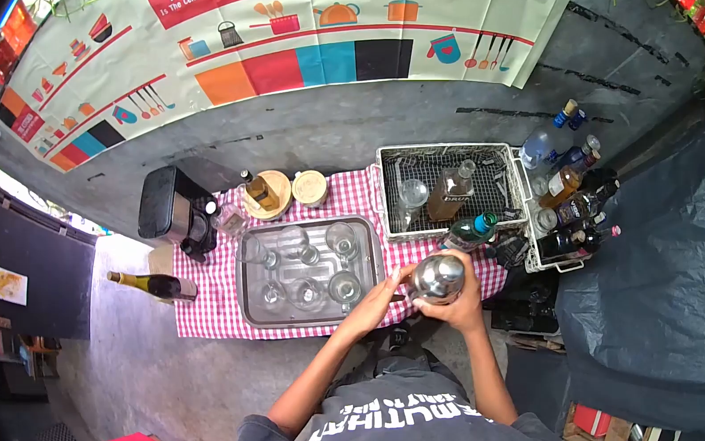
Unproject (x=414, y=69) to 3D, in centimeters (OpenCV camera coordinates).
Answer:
(12.1, -30.6, 48.3)

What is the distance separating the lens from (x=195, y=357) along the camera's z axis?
4.290 ft

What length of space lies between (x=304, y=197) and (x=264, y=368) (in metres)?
1.10

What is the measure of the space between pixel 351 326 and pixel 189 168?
2.262 ft

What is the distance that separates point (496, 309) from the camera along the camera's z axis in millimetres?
1139

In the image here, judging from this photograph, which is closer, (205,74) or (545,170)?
(205,74)

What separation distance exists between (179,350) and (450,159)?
1937 millimetres

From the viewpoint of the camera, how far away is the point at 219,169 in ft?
2.54

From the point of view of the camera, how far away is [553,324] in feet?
2.52

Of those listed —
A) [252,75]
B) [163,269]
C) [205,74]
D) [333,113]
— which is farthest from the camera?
[163,269]

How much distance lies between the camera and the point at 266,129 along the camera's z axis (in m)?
0.64

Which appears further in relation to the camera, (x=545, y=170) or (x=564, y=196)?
(x=545, y=170)

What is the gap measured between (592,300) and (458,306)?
698mm

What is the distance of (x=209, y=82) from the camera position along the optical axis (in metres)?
0.45

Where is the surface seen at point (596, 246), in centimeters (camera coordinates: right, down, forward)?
(62.3, 6.3, 49.1)

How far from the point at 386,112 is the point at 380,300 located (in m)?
0.44

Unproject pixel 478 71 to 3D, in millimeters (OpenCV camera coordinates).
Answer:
(264, -321, 475)

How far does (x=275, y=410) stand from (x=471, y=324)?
0.34 meters

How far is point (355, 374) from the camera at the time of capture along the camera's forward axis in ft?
1.54

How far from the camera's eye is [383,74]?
495 millimetres

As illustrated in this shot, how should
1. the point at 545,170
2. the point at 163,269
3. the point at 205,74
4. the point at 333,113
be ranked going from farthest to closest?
the point at 163,269
the point at 545,170
the point at 333,113
the point at 205,74

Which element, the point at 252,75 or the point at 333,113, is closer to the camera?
the point at 252,75

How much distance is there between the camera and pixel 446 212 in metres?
0.69
